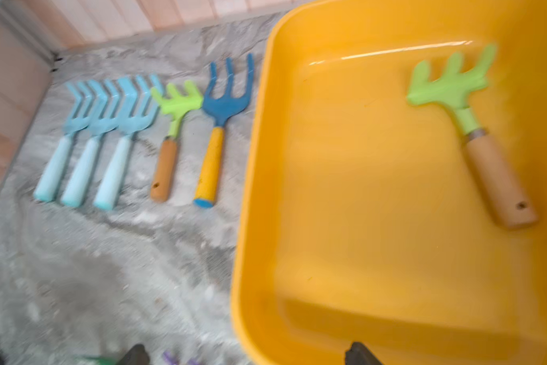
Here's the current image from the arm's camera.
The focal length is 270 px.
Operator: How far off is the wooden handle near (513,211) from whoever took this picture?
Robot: About 22.0 centimetres
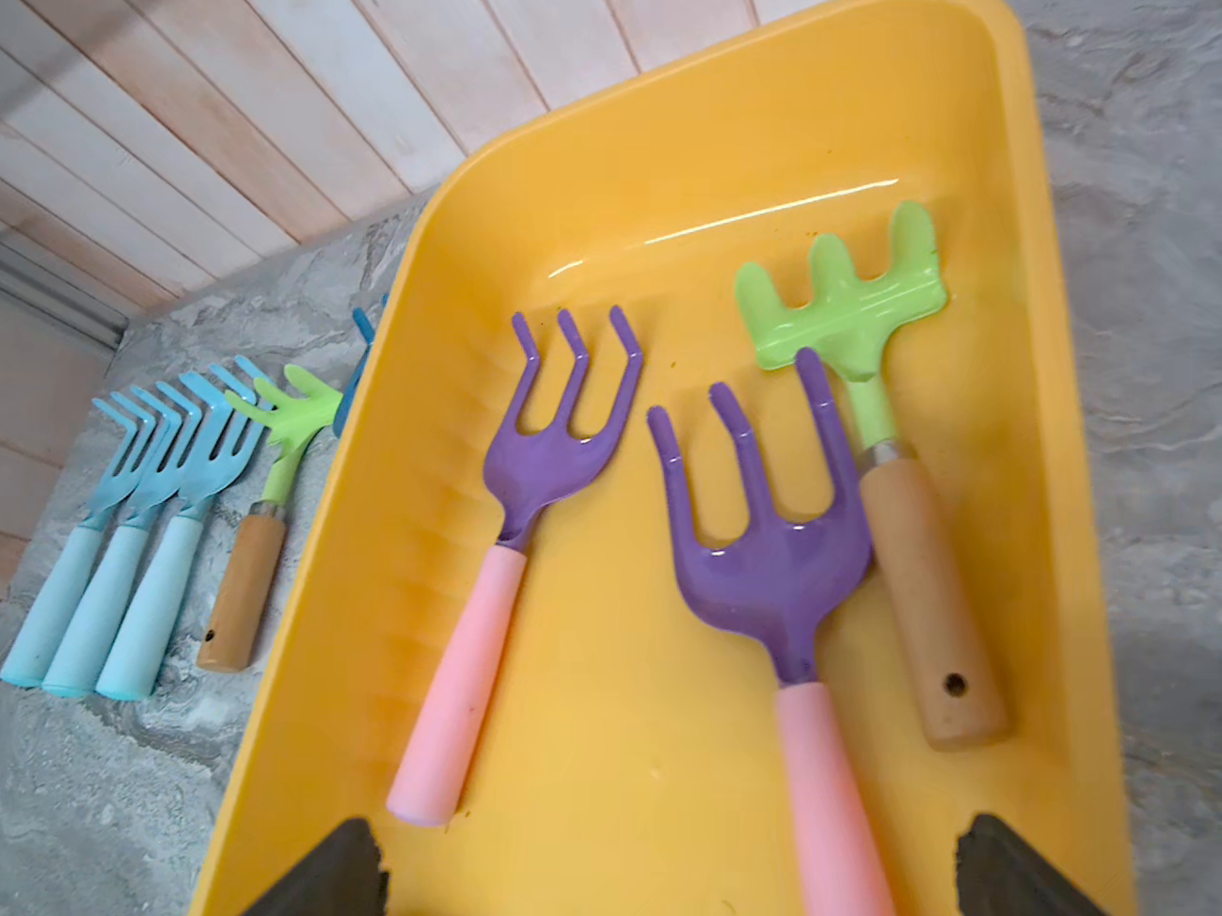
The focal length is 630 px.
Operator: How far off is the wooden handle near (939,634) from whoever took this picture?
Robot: About 17.9 centimetres
